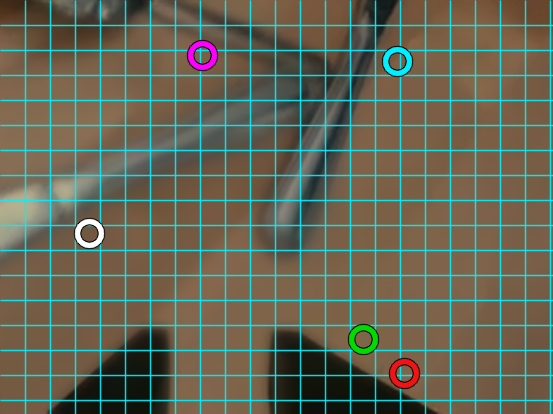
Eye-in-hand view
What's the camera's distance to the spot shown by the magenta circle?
roughly 242 mm
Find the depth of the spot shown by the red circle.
roughly 261 mm
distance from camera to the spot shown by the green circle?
roughly 253 mm
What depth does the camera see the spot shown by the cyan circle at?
roughly 303 mm
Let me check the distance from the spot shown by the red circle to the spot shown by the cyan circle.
roughly 126 mm
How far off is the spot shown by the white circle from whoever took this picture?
roughly 199 mm
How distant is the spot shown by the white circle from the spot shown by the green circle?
roughly 106 mm
